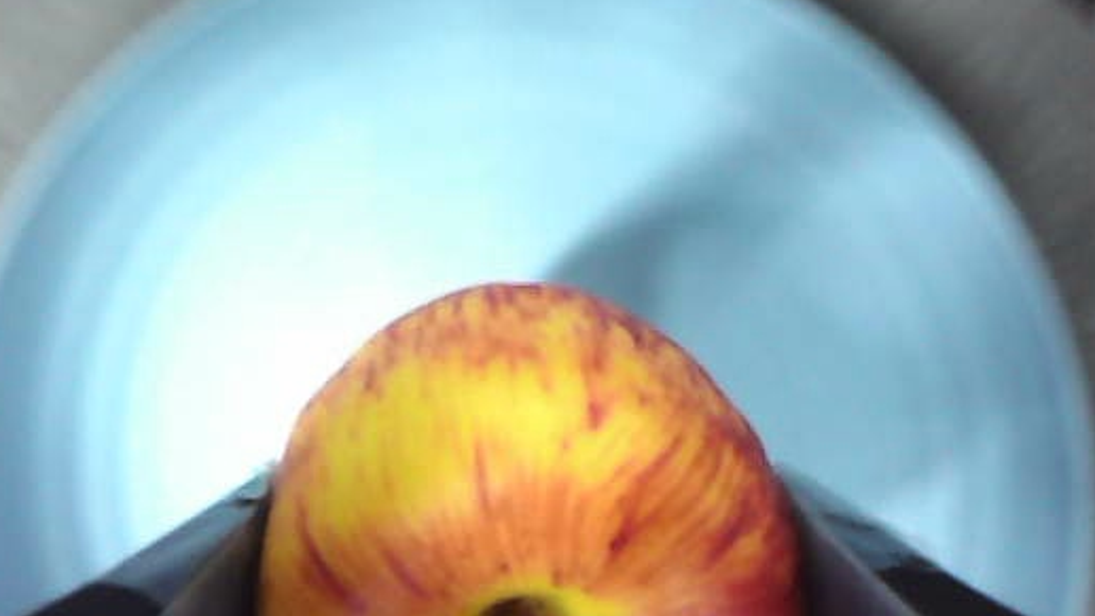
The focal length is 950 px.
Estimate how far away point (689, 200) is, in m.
0.180
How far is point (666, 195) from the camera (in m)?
0.180
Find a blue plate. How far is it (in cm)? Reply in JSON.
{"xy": [420, 106], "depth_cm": 18.3}
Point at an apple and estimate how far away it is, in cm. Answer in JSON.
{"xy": [528, 540], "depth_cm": 9.5}
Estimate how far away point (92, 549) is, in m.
0.190
